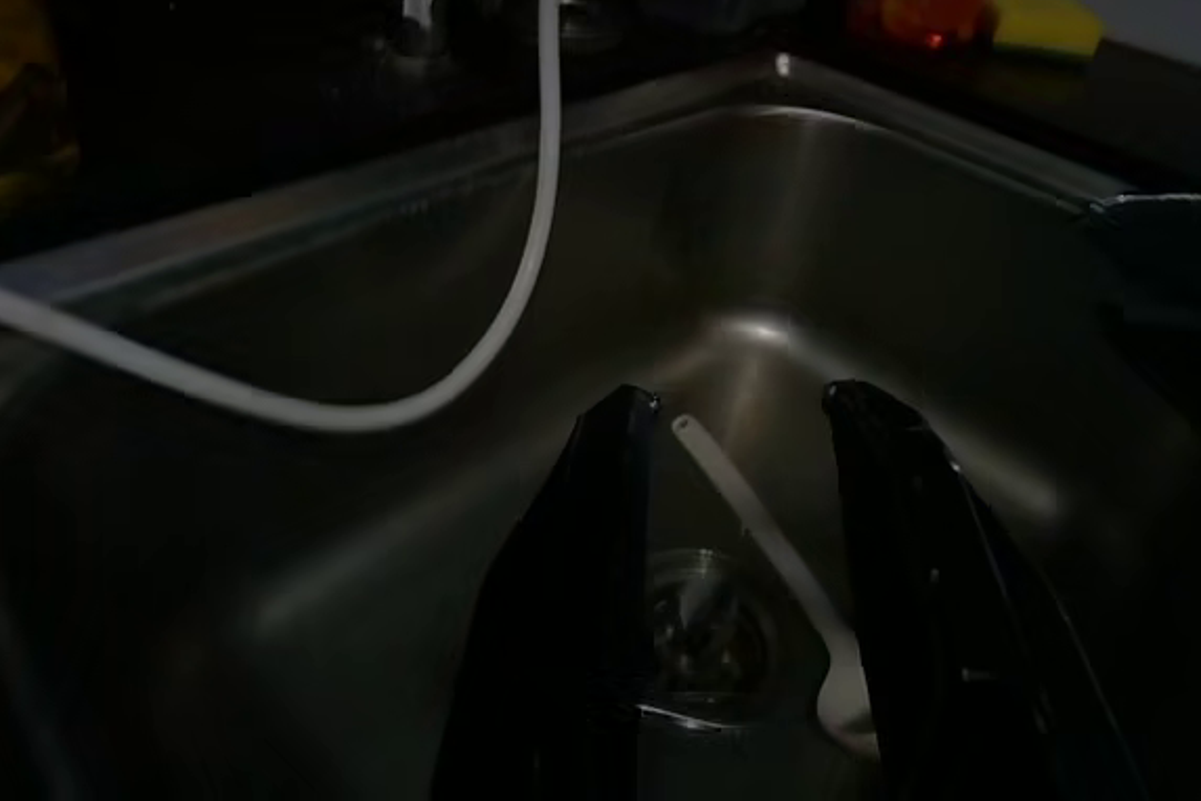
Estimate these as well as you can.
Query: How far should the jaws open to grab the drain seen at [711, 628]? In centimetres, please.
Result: 6.9 cm or so.
